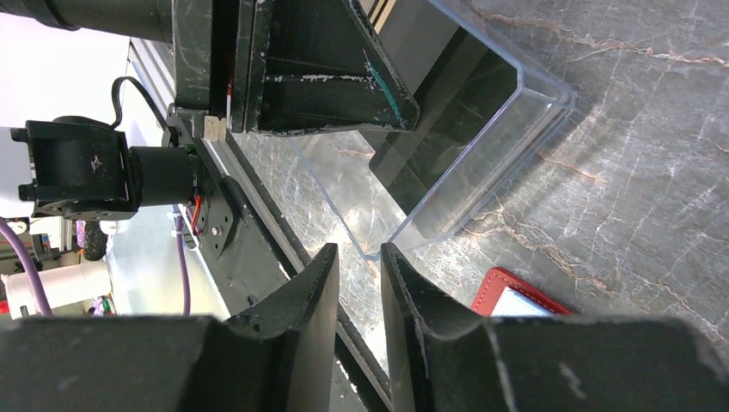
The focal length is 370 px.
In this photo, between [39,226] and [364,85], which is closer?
[364,85]

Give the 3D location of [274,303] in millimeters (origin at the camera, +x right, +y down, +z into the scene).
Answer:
(-20, 22, 85)

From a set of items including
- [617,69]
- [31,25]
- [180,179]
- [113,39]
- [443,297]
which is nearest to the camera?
[443,297]

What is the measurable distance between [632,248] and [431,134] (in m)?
0.105

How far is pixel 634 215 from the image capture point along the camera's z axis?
142 mm

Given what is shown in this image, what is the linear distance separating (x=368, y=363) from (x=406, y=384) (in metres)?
0.212

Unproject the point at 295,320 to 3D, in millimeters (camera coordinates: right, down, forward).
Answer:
(-13, 22, 73)

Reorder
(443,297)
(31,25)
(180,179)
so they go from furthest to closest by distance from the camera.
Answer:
(31,25), (180,179), (443,297)

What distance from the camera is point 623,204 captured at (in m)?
0.144

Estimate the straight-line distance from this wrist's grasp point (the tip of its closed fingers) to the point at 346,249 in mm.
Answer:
112

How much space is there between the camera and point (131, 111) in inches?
23.37

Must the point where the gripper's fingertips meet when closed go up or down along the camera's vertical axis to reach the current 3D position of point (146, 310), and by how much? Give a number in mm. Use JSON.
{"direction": "down", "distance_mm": 158}

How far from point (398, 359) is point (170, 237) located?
19.87 inches

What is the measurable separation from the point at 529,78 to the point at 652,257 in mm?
85

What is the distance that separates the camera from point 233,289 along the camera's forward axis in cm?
37.7

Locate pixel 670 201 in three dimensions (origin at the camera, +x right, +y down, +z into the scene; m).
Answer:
(0.112, -0.002, 0.134)

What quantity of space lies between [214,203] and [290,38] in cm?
28.0

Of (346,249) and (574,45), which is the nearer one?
(574,45)

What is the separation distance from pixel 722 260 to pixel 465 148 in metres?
0.104

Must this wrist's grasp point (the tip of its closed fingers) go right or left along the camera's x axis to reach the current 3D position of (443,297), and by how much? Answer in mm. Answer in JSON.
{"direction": "right", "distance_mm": 21}

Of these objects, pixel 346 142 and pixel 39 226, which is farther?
pixel 39 226

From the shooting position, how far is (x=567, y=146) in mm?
156

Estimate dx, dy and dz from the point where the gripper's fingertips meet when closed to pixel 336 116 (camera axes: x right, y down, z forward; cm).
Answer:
(-1.0, -5.7, 1.2)

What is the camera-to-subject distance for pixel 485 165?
7.09 inches

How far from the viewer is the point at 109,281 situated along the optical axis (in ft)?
2.658

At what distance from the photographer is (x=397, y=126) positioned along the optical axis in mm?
176

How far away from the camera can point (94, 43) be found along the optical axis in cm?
54.3
